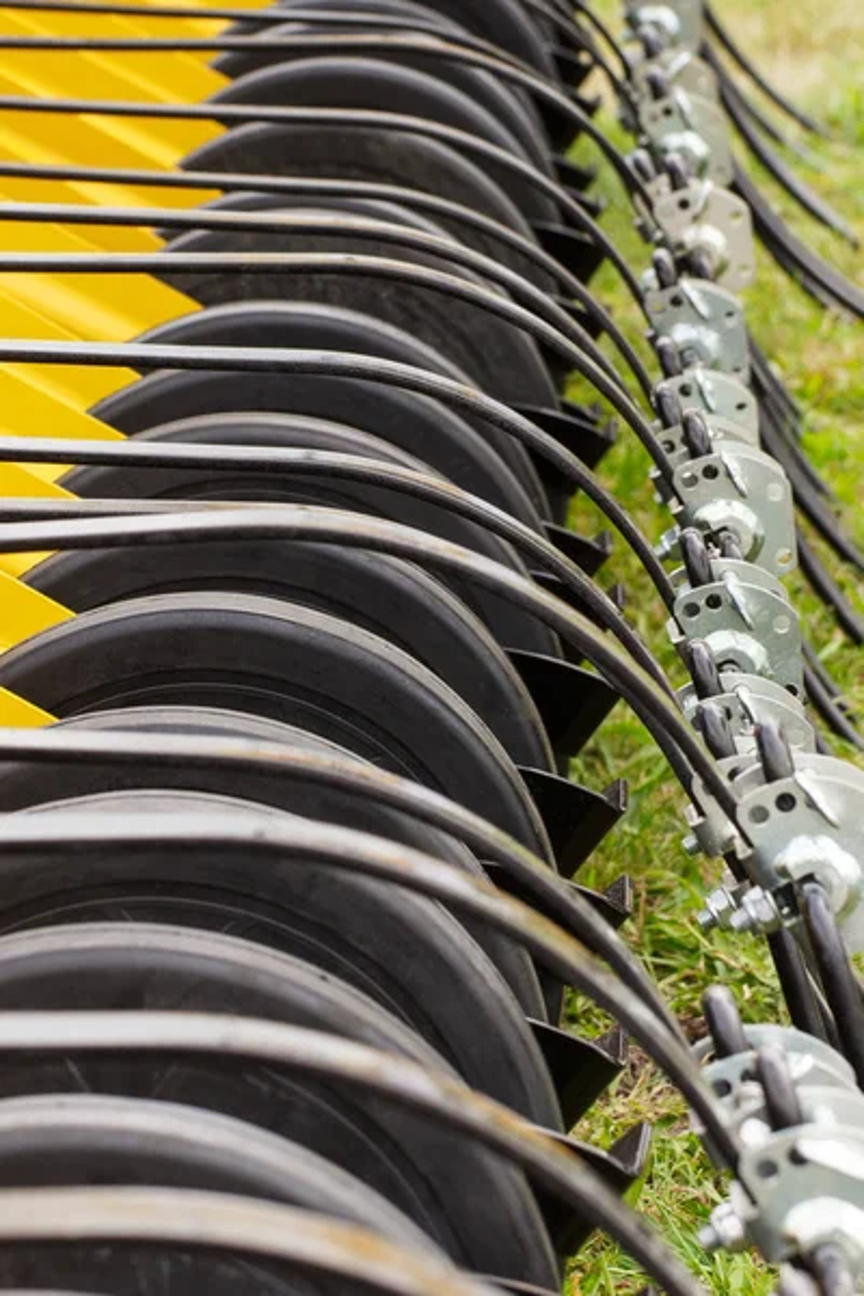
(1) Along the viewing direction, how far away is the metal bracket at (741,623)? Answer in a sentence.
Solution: The metal bracket at (741,623) lies at roughly 1.672 metres from the camera.
